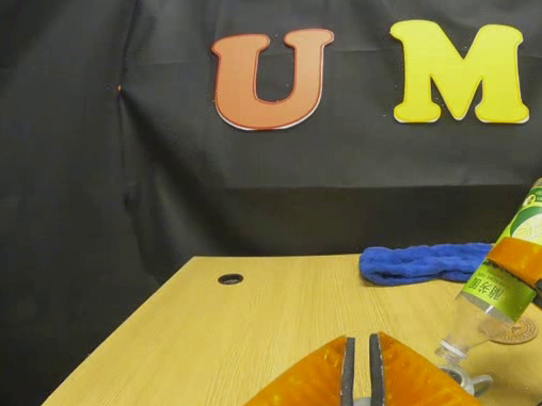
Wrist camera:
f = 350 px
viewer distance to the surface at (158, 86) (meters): 0.828
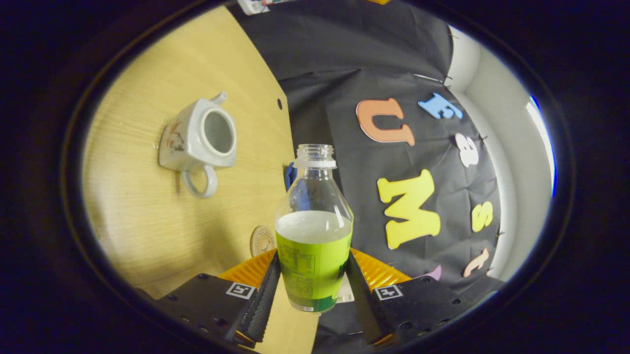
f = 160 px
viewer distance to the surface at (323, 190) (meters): 0.106
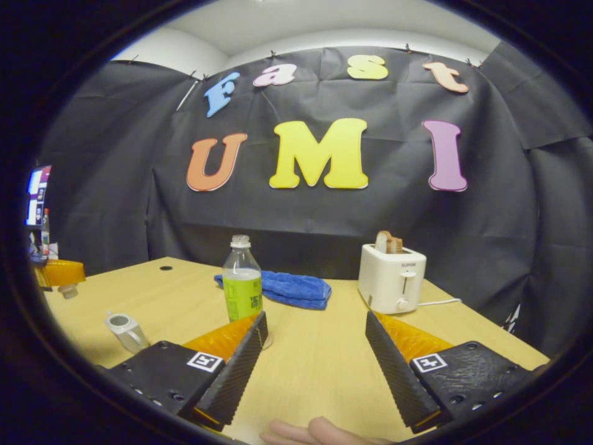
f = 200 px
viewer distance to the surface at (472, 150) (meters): 0.445
